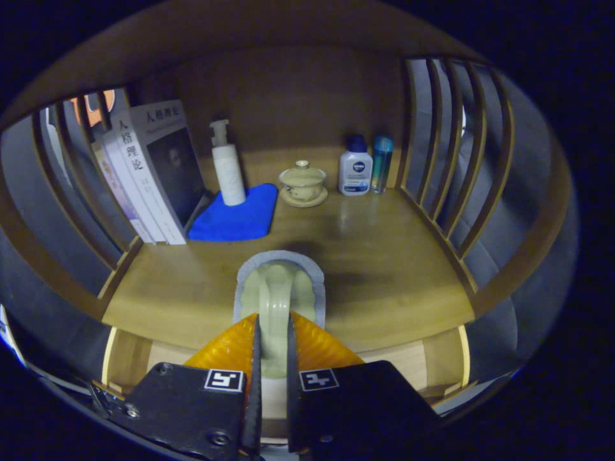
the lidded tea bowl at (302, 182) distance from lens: 335 mm
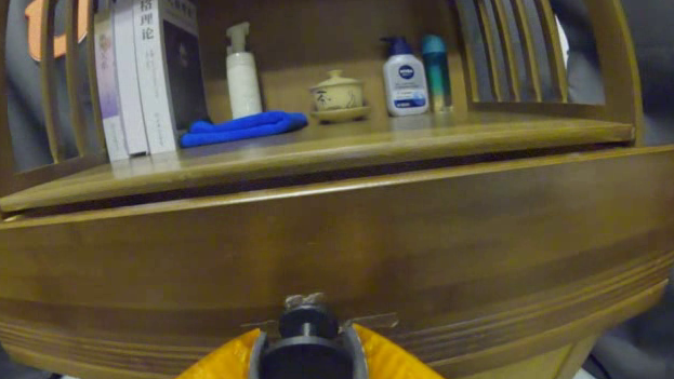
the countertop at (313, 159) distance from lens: 193 mm
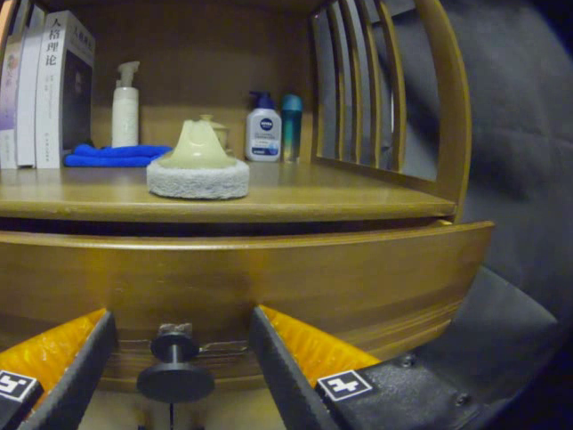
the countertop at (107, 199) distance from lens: 154 mm
